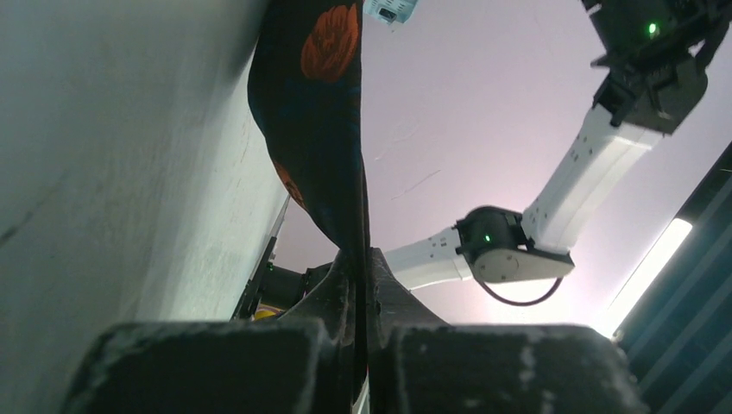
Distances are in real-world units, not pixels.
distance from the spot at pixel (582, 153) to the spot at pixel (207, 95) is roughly 16.1 inches
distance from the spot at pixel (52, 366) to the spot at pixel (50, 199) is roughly 1.5 inches
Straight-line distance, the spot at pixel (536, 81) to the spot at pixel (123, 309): 33.6 inches.
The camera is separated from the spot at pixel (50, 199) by 2.1 inches.
